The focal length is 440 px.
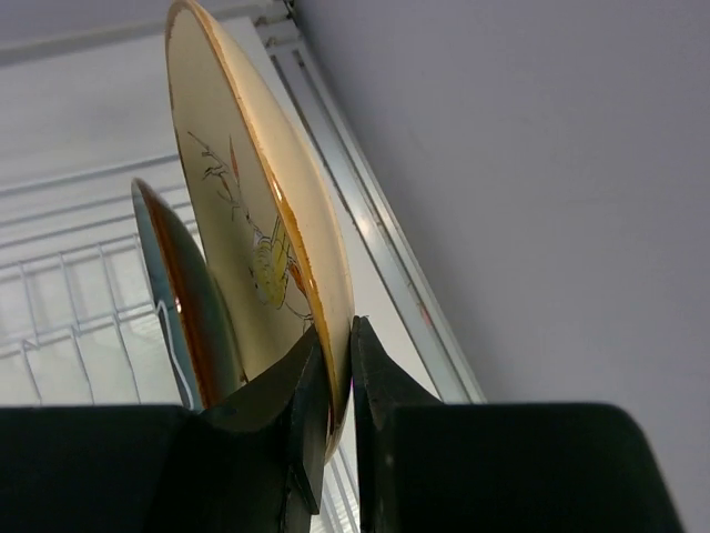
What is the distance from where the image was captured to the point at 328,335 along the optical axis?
0.11 m

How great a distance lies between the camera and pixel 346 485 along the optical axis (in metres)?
0.06

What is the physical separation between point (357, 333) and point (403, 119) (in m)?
0.34

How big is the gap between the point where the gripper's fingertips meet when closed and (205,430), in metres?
0.12

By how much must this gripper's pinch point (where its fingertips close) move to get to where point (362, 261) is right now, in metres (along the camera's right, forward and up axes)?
(0.010, 0.300, 0.028)

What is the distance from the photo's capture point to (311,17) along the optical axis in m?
0.51

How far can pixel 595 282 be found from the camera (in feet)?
0.94

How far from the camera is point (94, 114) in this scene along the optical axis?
419mm

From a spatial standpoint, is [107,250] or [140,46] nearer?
[107,250]

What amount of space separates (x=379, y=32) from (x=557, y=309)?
28.8 cm

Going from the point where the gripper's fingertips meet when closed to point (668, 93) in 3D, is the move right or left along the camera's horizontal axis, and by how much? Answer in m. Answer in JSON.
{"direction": "right", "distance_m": 0.152}

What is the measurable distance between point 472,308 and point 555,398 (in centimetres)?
11.0

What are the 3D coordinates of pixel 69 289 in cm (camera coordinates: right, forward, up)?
(-24.7, 37.3, -1.7)

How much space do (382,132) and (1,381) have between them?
40.6 cm

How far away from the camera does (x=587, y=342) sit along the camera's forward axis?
314mm

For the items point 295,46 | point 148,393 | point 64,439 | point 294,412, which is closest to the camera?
point 64,439

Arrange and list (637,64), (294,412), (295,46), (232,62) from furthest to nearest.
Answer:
(295,46), (637,64), (232,62), (294,412)

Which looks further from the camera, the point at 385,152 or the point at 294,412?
the point at 385,152

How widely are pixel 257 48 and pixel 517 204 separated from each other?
1.105ft

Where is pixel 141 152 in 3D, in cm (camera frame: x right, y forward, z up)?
(-20.8, 42.0, 11.3)

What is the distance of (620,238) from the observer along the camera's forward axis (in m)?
0.26

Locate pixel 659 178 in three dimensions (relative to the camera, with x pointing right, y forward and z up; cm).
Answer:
(15.6, 22.3, 4.7)

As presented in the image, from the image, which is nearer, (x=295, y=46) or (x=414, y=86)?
(x=414, y=86)

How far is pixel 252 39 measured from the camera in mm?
480

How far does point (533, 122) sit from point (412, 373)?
25.4 cm

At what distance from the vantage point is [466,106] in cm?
33.3

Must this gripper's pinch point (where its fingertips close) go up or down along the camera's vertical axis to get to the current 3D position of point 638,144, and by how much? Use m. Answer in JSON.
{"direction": "up", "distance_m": 0.084}
